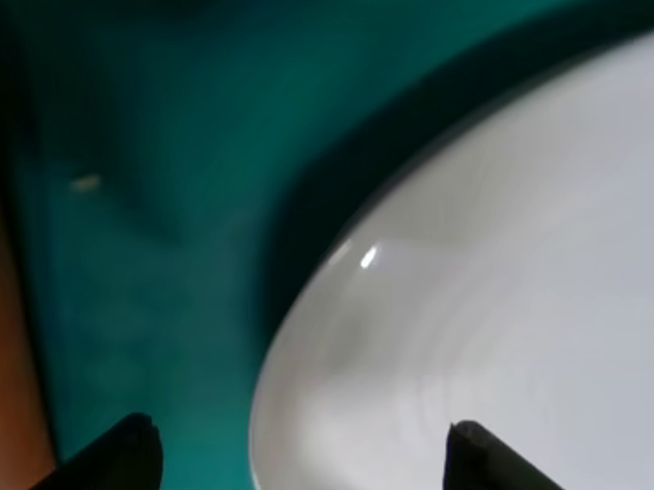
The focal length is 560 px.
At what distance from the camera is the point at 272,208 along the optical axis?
4.31 inches

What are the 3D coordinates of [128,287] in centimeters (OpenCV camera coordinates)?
(-4.2, 0.9, 11.7)

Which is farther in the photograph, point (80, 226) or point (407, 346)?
point (407, 346)

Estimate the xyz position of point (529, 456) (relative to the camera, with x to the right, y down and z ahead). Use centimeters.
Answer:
(5.8, 6.1, 16.2)

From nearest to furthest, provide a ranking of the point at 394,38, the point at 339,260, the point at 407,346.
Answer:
the point at 394,38, the point at 339,260, the point at 407,346

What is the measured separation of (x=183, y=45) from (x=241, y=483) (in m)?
0.124

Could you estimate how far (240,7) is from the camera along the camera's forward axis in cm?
8.8

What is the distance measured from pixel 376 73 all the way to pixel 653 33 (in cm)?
4.7

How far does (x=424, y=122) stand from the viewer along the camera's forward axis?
4.02 inches

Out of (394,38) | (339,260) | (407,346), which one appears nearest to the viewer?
(394,38)

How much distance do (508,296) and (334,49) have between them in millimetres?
69

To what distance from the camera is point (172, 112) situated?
3.80 inches

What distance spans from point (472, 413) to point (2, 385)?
11.1 centimetres

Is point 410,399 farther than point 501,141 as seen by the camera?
Yes

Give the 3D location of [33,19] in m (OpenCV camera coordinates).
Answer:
(-0.046, -0.035, 0.086)

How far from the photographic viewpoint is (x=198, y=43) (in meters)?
0.090

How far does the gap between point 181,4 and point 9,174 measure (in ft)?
0.148

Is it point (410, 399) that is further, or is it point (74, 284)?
point (410, 399)

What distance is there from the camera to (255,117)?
0.098 m

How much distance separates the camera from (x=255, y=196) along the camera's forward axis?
0.107 metres

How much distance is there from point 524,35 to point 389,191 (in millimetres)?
35

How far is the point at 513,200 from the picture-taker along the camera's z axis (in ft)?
0.371

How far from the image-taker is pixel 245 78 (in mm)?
94
